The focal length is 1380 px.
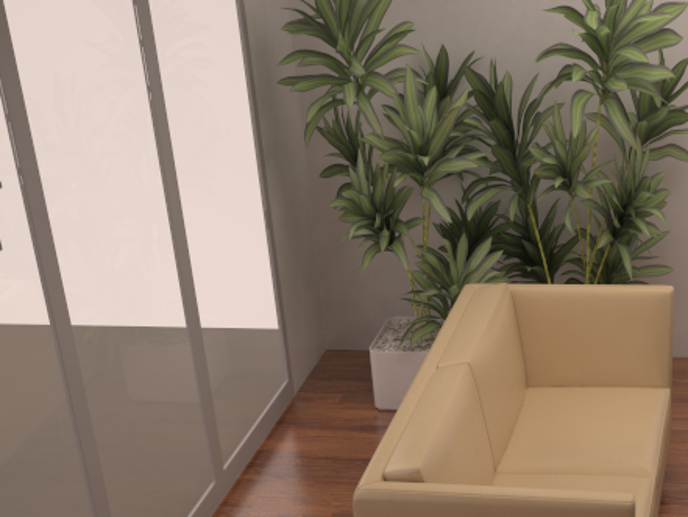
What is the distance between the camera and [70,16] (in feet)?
15.3

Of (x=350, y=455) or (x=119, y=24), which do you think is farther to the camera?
(x=350, y=455)

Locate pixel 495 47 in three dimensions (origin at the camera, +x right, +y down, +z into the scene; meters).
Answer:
(0.70, -0.95, 6.55)

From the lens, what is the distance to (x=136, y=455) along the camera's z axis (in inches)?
199

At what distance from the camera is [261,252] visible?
20.9 ft

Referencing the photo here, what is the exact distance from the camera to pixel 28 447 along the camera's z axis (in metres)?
4.30

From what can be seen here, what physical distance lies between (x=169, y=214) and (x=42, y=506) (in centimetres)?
142

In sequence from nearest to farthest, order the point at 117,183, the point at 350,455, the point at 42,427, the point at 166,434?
1. the point at 42,427
2. the point at 117,183
3. the point at 166,434
4. the point at 350,455

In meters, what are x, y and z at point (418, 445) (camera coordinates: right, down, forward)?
(0.24, 0.59, 4.37)

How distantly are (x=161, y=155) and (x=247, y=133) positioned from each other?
0.94m

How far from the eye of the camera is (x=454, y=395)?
4692mm

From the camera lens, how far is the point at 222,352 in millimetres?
5882

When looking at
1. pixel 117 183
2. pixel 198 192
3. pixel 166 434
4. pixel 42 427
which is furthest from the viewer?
pixel 198 192

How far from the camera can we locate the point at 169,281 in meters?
5.37

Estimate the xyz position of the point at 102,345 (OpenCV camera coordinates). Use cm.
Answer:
(-84, 30, 481)

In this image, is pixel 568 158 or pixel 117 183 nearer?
pixel 117 183

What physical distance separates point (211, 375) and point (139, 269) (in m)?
0.81

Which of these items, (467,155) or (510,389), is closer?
(510,389)

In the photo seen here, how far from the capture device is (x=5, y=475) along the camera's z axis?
13.7 ft

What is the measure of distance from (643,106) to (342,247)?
1.76 metres

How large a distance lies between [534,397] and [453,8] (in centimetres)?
194

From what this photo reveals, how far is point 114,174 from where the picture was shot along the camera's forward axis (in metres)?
4.94

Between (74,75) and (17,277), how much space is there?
76 cm
